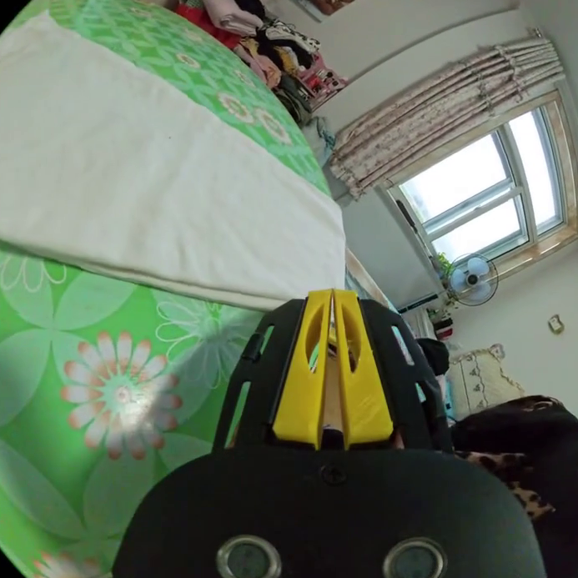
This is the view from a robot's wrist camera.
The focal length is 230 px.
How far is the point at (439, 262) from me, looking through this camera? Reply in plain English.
About 8.2 feet.
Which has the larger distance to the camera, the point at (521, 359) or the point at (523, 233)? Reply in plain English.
The point at (523, 233), it's more distant.
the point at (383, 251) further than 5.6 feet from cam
Yes
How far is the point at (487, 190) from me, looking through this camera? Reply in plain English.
Approximately 6.7 feet.
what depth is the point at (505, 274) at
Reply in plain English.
About 7.6 feet from the camera.
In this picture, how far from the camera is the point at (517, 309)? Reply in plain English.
The depth is 7.1 feet.
